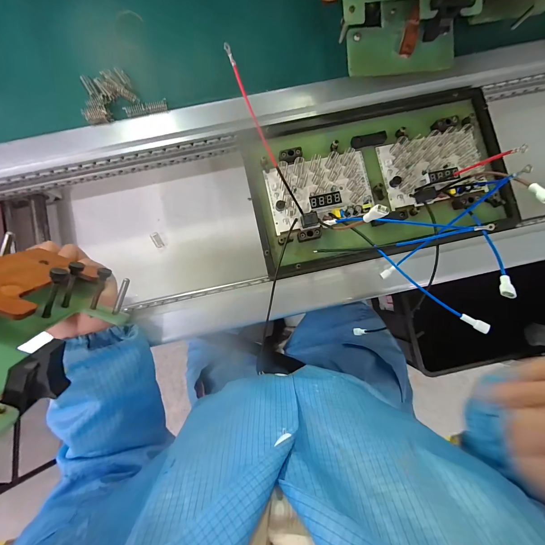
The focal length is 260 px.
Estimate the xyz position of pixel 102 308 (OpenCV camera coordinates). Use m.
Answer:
(-0.171, 0.036, 0.265)

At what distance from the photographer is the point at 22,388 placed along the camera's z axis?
0.148 m

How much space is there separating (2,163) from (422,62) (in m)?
0.546

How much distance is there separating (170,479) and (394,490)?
0.179 metres

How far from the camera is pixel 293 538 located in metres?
0.159

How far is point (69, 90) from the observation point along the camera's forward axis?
1.127ft

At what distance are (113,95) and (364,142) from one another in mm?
335

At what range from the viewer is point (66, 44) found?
0.333m

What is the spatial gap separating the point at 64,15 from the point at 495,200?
60.3cm

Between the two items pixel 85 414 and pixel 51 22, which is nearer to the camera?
pixel 85 414

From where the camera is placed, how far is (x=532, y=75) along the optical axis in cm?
37.3

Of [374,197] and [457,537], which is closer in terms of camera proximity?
[457,537]

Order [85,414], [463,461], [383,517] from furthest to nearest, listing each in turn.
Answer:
[85,414], [463,461], [383,517]

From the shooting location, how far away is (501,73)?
365mm

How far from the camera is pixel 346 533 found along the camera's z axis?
0.490 feet

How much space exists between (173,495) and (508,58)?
2.087ft

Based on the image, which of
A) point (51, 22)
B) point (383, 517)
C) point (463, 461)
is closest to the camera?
point (383, 517)

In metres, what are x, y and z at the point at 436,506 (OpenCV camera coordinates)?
(0.118, 0.167, 0.190)

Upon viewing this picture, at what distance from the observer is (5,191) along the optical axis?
1.220 ft

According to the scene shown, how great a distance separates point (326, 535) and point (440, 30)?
0.487 meters

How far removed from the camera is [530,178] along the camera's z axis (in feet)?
1.748

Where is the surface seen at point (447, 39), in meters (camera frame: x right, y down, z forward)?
(0.214, -0.286, 0.319)

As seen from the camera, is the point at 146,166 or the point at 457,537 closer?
the point at 457,537
